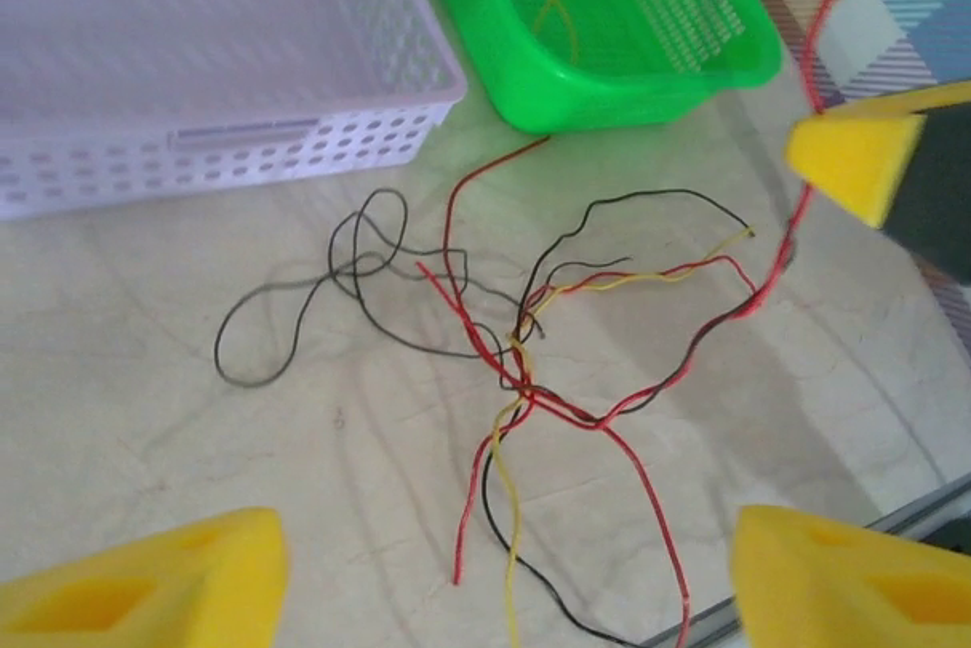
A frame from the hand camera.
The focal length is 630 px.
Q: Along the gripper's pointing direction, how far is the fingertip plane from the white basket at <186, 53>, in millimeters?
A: approx. 356 mm
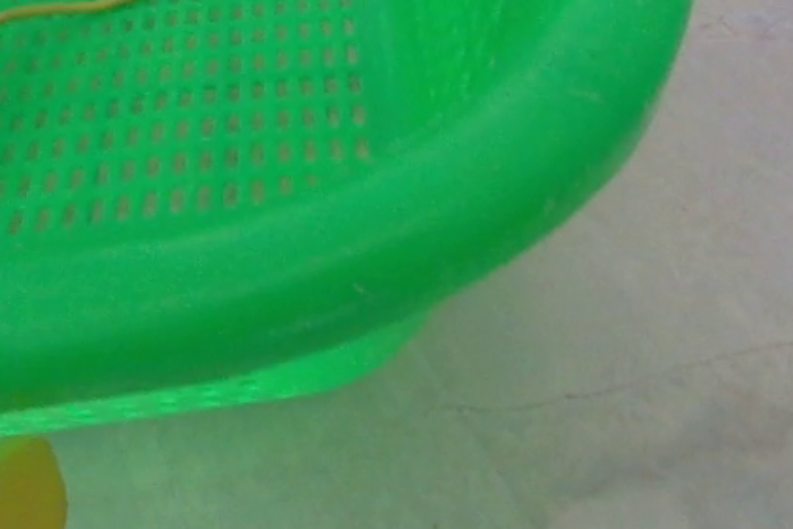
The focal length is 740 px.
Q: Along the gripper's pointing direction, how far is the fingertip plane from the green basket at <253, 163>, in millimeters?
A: approx. 108 mm
